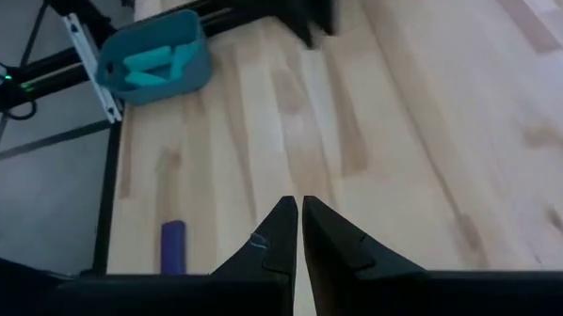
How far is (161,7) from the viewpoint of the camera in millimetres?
558

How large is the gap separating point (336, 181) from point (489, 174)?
14.2 centimetres

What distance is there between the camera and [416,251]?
0.908ft

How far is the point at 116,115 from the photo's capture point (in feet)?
1.484

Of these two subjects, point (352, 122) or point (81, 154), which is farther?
point (81, 154)

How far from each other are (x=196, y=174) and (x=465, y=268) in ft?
0.965

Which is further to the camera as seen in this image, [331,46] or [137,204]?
[331,46]

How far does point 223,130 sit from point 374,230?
21.8cm

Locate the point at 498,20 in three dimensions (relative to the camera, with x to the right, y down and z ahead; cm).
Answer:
(25.2, -16.0, 35.9)

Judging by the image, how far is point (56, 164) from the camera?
5.802 ft

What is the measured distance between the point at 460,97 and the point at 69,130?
2.169m

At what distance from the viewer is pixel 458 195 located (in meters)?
0.288

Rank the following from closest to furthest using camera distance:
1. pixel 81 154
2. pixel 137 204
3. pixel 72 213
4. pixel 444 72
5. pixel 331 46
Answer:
pixel 444 72
pixel 137 204
pixel 331 46
pixel 72 213
pixel 81 154

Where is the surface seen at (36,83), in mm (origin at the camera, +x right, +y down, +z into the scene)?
(-437, -133, 531)

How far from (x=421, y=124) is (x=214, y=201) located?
0.243m

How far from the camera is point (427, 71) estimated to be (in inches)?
13.91

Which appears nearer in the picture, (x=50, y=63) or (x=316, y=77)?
(x=316, y=77)

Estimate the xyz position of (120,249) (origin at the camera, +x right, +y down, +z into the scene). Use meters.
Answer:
(-0.190, 0.108, 0.355)

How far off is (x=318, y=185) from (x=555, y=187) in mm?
209

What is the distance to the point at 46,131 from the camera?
6.327 ft

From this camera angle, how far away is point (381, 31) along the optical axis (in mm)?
397

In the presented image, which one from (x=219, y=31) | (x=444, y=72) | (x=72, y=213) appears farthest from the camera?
(x=72, y=213)

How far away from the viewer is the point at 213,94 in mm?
426
